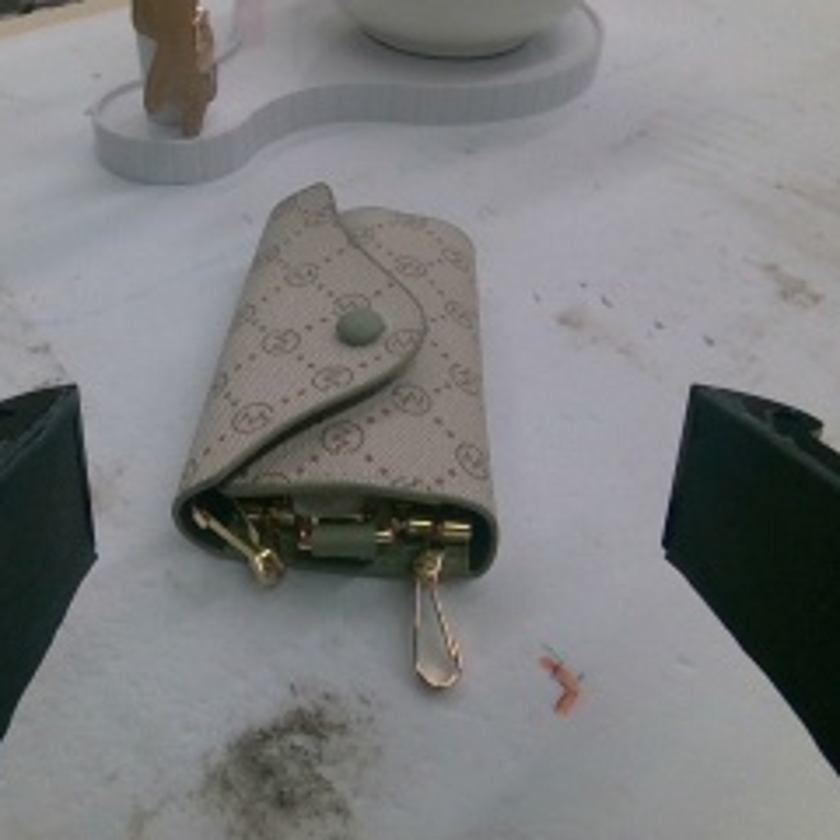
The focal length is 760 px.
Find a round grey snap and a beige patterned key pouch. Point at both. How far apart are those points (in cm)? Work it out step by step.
Round grey snap: pixel (358, 323), depth: about 16.7 cm
Beige patterned key pouch: pixel (341, 470), depth: about 14.7 cm
Difference in the image plane: about 3.1 cm
Depth difference = 16.7 - 14.7 = 2.0 cm
Straight-line distance = sqrt(difference in the image plane^2 + depth difference^2) = sqrt(3.1^2 + 2.0^2) = 3.7 cm
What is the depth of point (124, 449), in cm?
18.4
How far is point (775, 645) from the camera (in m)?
0.08
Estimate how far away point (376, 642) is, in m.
0.15
